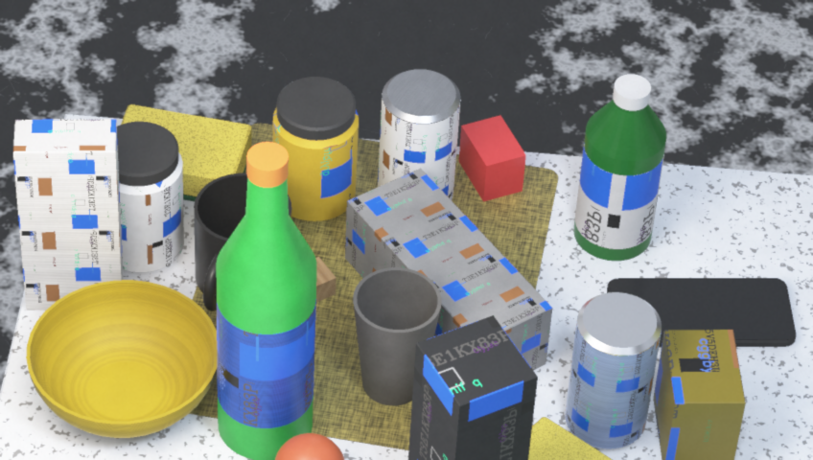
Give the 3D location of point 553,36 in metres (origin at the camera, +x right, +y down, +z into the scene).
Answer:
(0.207, -0.271, 3.891)

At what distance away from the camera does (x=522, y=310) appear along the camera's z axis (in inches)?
87.69

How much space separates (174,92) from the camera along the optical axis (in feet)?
12.397

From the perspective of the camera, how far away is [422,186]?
232.1cm

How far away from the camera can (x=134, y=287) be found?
7.407 feet

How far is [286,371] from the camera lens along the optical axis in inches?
83.76

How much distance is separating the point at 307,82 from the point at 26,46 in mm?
1558

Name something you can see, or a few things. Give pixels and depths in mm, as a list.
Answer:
- box [67, 206]: 2215 mm
- bowl [123, 357]: 2262 mm

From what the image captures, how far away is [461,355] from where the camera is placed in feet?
6.645

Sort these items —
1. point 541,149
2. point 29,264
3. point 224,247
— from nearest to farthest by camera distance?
point 224,247 → point 29,264 → point 541,149

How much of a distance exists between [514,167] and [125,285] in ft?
1.196

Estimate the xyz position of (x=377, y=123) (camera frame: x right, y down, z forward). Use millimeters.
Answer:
(-40, -145, 3754)

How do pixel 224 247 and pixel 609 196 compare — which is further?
pixel 609 196

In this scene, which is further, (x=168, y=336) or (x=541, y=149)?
(x=541, y=149)

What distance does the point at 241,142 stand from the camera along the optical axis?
240.0cm

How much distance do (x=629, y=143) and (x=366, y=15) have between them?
1659mm

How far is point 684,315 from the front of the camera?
2317mm

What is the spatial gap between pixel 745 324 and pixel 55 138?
0.594m
